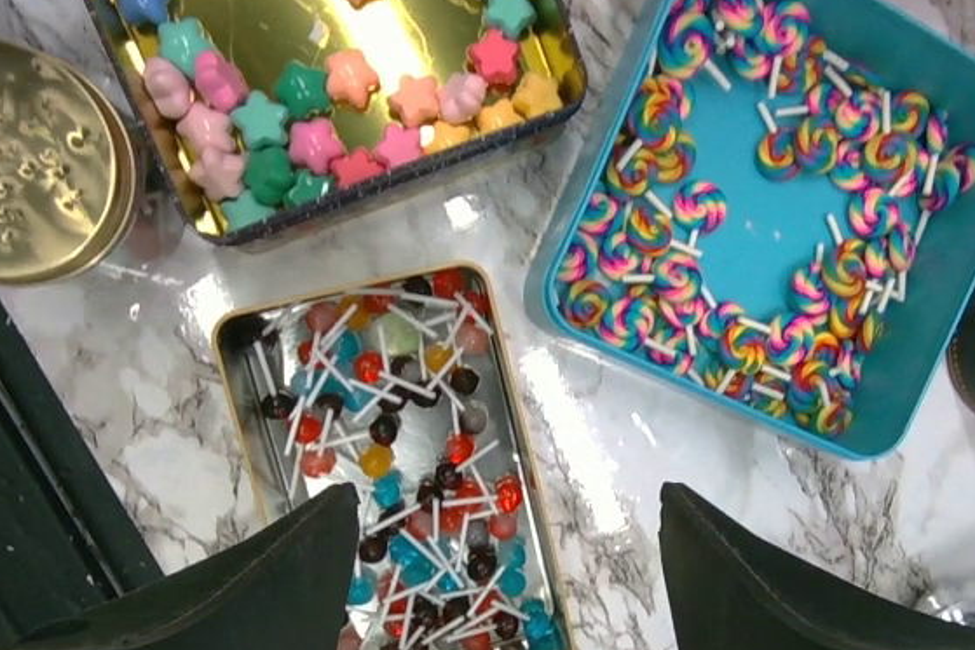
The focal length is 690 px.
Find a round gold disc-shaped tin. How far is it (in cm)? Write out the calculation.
Location: (54, 175)
Edges: (54, 60), (54, 277)
Size in pixels = 277 - 60 = 217 px
True size ≈ 7.4 cm
Depth = focal length * true size / size in pixels = 690 * 7.4 / 217 = 23.5 cm
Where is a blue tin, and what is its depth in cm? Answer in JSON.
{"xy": [771, 230], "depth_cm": 34.9}
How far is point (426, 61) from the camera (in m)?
0.311
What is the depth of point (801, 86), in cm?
33.5
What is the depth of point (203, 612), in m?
0.081
